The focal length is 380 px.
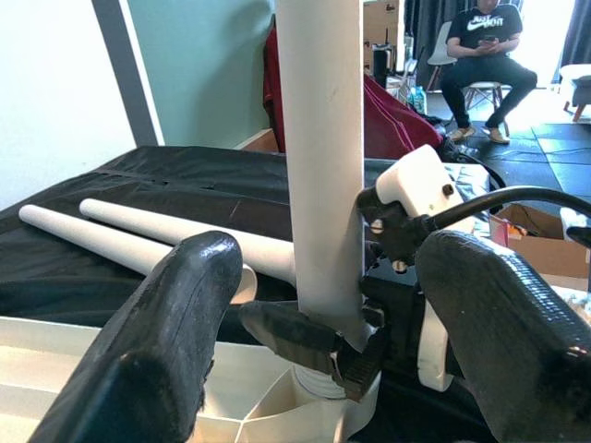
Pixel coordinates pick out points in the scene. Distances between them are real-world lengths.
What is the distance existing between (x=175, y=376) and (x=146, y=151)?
0.898 metres

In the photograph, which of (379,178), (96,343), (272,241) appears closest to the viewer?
(96,343)

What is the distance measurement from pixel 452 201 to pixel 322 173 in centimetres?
6.0

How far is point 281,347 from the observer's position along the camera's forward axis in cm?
17.4

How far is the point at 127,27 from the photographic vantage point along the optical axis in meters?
0.831

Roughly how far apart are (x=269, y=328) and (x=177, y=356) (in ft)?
0.387

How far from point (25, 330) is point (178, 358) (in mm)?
301

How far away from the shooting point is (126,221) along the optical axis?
18.60 inches

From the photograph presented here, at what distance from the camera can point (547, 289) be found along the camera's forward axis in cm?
6.6

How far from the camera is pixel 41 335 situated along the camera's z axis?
280mm

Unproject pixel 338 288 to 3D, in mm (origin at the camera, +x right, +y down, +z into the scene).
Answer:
(17, 30, 168)

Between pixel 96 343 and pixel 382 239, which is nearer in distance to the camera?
pixel 96 343

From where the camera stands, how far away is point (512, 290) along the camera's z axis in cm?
6.7

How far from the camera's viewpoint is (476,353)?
75 mm

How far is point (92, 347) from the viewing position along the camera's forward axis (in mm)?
61

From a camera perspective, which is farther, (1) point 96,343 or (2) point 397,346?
(2) point 397,346

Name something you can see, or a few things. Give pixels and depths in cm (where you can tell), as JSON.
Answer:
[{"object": "corner socket", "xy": [322, 392], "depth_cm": 18.6}, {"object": "person", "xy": [480, 55]}]

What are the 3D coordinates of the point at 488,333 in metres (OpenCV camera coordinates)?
(0.036, 0.021, 0.070)
